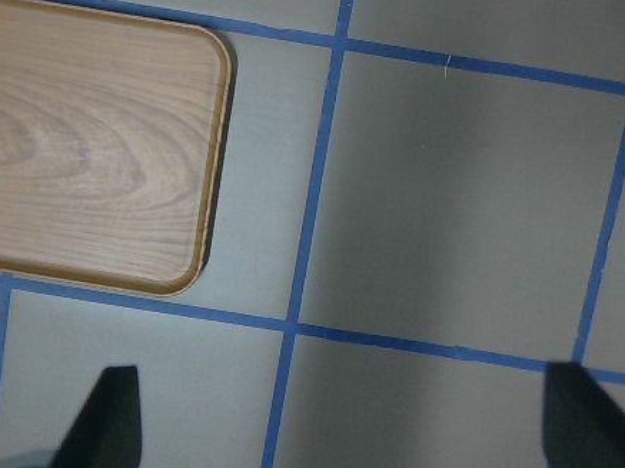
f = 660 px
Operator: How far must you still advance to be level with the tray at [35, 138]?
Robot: 38.2 cm
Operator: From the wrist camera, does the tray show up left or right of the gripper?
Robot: Left
